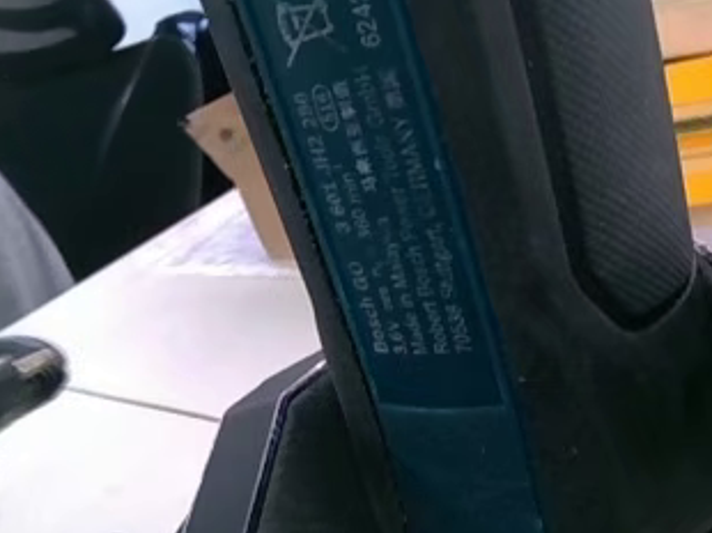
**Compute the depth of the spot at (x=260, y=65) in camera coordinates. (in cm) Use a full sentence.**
In camera coordinates, the spot at (x=260, y=65) has a depth of 6.5 cm.

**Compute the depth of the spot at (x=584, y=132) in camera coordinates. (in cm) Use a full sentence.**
In camera coordinates, the spot at (x=584, y=132) has a depth of 6.3 cm.

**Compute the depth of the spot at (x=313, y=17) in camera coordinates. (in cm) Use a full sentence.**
In camera coordinates, the spot at (x=313, y=17) has a depth of 6.2 cm.

